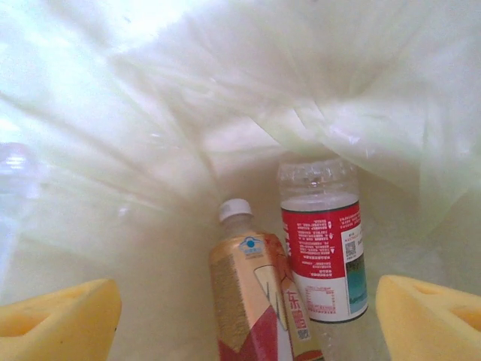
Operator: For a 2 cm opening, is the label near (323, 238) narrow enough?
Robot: no
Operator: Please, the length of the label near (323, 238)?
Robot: 8.7 cm or so.
